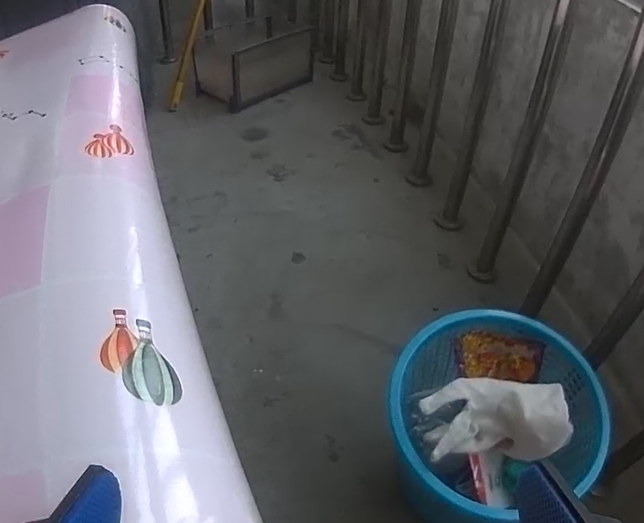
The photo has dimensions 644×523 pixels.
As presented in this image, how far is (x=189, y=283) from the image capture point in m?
0.851

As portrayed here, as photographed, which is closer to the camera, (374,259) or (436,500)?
(436,500)

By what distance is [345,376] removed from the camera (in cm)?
72.8

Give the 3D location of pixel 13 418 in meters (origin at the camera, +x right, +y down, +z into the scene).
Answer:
(-0.139, 0.065, 0.182)

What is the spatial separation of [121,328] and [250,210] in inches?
30.97

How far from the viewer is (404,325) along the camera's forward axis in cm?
80.0

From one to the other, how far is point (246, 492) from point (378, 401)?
51.5 cm

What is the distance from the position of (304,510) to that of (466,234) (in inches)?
24.66

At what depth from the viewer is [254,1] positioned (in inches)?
59.54

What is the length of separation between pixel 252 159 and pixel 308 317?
479mm

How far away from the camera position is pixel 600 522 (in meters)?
0.074

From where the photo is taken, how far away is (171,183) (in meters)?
1.063

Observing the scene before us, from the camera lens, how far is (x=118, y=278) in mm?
247

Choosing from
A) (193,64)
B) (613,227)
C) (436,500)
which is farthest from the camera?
(193,64)

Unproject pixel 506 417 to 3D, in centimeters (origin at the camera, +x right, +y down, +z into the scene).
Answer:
(17.8, 14.4, 43.2)

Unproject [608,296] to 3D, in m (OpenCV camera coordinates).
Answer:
(0.473, 0.042, 0.722)

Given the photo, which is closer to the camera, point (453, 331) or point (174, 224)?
point (453, 331)

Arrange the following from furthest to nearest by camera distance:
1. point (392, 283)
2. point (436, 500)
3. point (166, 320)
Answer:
point (392, 283) > point (436, 500) > point (166, 320)

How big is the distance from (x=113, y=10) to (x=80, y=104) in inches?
14.89

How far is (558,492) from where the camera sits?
0.086 m

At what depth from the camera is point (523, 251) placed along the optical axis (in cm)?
93.7

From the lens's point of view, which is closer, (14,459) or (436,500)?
(14,459)

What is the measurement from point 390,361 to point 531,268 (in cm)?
36.9
